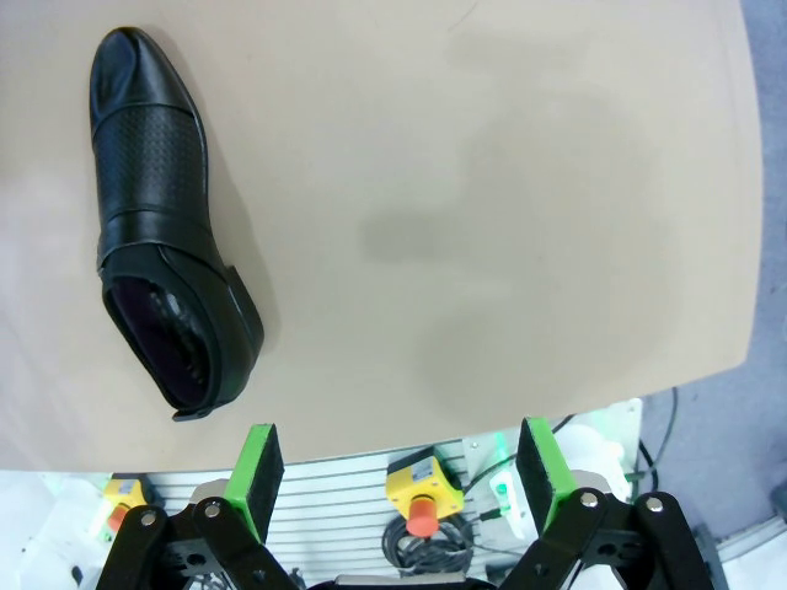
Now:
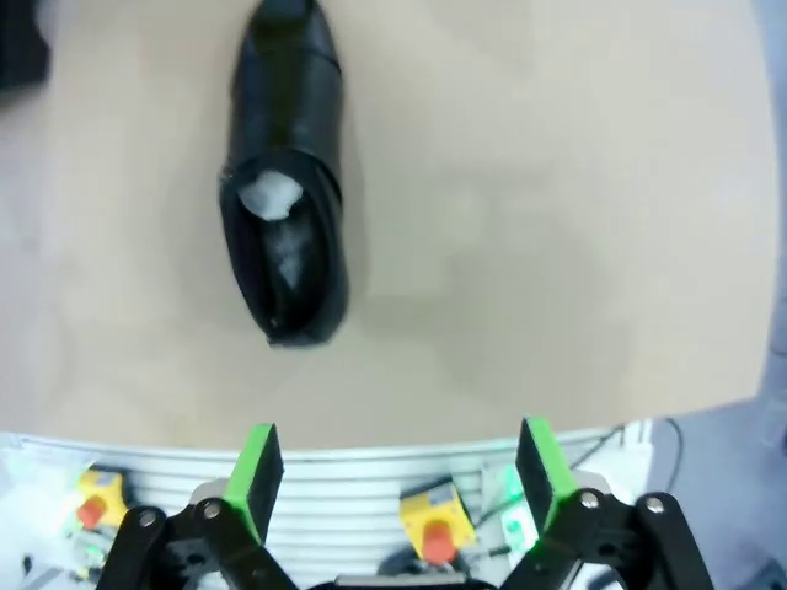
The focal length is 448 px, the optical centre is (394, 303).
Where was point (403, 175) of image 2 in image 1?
[288, 201]
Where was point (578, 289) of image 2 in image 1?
[509, 288]
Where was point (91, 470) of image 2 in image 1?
[113, 479]
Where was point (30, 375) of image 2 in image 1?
[32, 424]
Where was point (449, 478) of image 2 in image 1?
[431, 449]
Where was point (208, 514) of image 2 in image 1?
on the gripper
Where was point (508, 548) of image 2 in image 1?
[498, 512]
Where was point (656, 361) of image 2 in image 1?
[615, 348]
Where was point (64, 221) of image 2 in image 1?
[14, 295]
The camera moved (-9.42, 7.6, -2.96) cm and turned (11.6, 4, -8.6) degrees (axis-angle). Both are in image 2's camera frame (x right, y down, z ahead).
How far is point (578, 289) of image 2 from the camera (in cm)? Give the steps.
Match in image 1: (509, 288)
Lens distortion: too large to triangulate
Depth: about 34.8 cm
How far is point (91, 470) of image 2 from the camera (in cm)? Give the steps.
Match in image 1: (113, 479)
Lens distortion: too large to triangulate
Depth: about 55.0 cm
